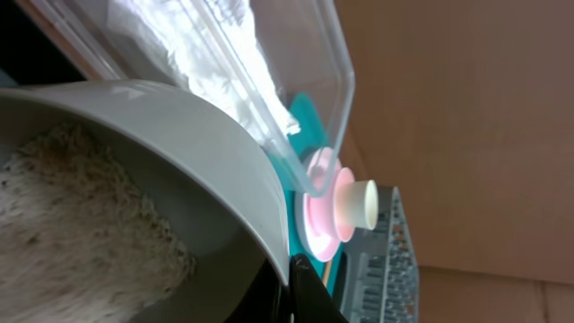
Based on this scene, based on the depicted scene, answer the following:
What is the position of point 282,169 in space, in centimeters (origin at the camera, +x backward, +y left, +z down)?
(-23.4, 0.5, 0.5)

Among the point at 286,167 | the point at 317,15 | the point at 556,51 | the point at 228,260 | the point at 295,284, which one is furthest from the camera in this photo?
the point at 556,51

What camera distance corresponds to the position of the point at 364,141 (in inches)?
28.73

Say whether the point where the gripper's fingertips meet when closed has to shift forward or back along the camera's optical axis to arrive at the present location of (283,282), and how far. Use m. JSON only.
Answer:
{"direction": "back", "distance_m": 0.021}

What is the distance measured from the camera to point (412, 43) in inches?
20.54

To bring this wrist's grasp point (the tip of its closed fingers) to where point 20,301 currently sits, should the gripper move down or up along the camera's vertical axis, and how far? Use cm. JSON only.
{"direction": "down", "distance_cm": 1.9}

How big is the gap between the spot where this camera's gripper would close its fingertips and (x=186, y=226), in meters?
0.059

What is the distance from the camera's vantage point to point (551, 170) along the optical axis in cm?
62.7

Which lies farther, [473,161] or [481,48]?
[473,161]

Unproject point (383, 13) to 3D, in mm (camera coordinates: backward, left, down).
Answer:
(-503, -166, -258)

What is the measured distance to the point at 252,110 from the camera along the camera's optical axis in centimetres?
24.2

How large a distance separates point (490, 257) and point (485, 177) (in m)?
0.410

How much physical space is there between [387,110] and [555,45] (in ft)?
0.933

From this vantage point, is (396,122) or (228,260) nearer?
(228,260)

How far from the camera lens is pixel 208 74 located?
0.720 ft

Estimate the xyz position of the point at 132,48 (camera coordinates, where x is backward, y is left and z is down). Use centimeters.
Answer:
(-18.3, 9.9, -7.3)

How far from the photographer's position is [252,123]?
241mm

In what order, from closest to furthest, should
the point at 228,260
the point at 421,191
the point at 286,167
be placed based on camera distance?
1. the point at 228,260
2. the point at 286,167
3. the point at 421,191

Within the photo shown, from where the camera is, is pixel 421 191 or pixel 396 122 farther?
pixel 421 191

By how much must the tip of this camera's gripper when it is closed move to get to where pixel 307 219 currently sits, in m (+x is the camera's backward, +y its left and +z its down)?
(-0.326, -0.028, 0.048)

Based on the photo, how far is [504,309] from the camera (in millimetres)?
997

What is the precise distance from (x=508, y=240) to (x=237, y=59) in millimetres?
976

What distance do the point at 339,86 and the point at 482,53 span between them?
32.3 cm

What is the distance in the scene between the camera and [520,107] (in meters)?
0.544

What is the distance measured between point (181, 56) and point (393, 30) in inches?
17.43

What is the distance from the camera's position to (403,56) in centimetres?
54.5

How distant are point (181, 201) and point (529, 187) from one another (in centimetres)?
82.8
